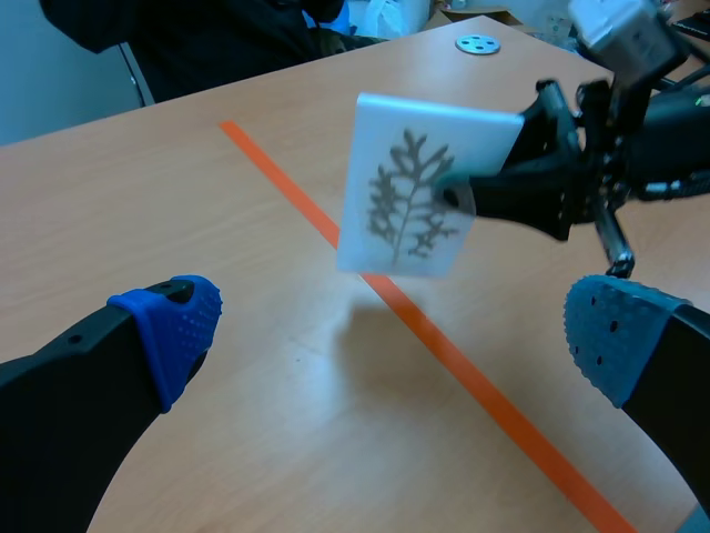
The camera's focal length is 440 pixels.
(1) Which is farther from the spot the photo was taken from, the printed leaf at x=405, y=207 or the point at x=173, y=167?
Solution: point at x=173, y=167
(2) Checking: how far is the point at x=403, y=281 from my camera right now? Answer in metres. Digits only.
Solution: 0.384
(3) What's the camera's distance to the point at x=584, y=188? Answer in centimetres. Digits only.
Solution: 22.9
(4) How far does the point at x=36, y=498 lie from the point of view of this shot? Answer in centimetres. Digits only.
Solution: 6.4
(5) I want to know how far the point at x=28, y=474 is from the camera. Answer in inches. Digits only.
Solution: 2.5
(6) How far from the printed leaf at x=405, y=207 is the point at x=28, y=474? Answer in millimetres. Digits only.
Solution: 254
